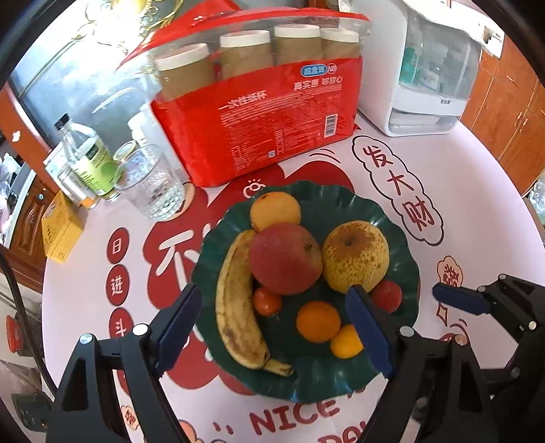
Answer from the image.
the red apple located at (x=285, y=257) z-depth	16cm
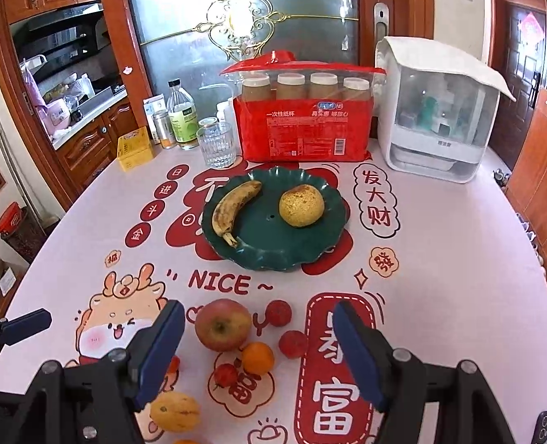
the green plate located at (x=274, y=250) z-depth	37cm
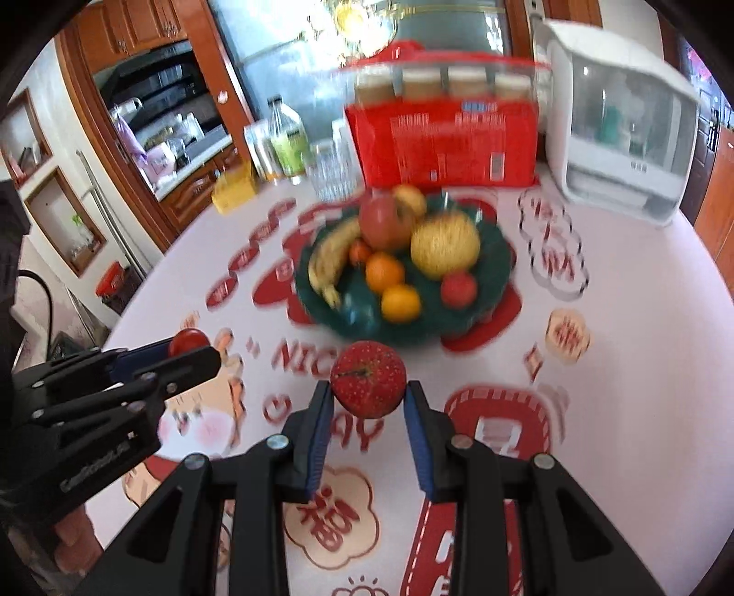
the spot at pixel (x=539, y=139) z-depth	37cm
